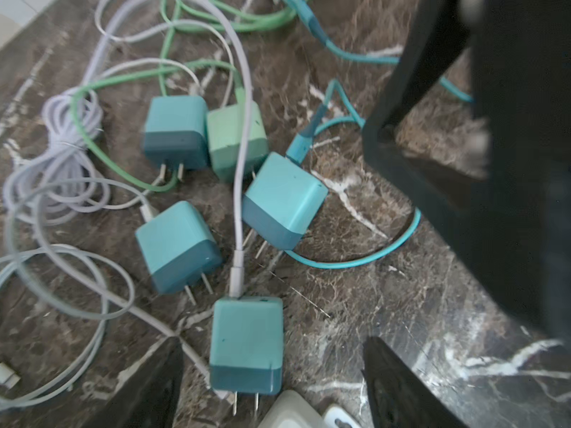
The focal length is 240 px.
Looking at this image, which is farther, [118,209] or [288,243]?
[118,209]

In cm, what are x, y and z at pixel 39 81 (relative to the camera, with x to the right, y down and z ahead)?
(-23.5, -11.8, 21.7)

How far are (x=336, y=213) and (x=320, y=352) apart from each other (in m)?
0.087

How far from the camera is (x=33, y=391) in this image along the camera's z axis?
15.5 centimetres

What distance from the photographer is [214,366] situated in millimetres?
132

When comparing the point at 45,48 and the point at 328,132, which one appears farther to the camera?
the point at 45,48

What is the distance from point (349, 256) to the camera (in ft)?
0.553

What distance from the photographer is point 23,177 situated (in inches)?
6.28

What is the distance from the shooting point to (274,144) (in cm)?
19.1

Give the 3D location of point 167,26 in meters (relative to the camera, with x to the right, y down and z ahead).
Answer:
(-0.111, -0.164, 0.219)

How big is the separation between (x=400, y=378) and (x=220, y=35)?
25.9cm

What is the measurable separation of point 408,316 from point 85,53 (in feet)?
1.141

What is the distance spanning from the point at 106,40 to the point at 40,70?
6.9cm

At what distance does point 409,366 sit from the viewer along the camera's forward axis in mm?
152

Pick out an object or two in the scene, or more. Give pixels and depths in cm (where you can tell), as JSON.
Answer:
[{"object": "pale cable", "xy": [242, 167]}, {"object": "plug", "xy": [247, 344], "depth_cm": 13.3}, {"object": "table", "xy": [416, 296], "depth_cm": 16.1}, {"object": "strip", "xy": [288, 409]}]

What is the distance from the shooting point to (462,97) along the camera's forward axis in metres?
0.188

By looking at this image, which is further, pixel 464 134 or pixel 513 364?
pixel 464 134

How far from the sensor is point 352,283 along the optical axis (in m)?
0.164
